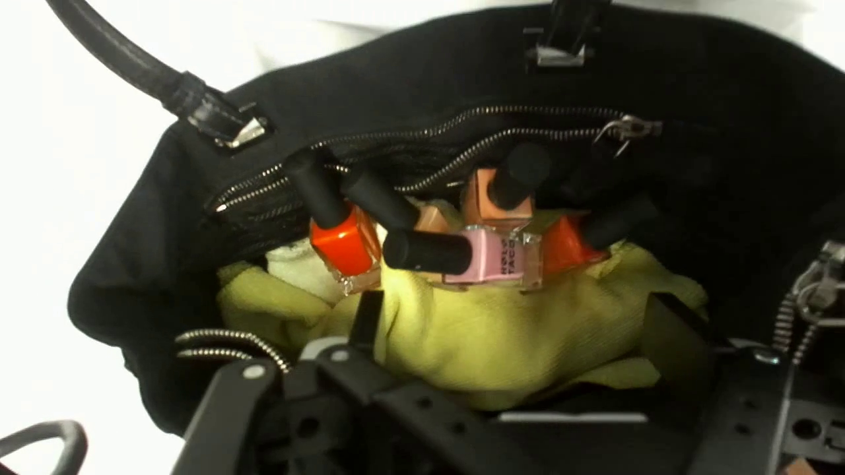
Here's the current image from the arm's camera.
farther from lens, the yellow-green cloth or the black cap at (523,170): The yellow-green cloth.
the black cap at (523,170) width estimate: 17 millimetres.
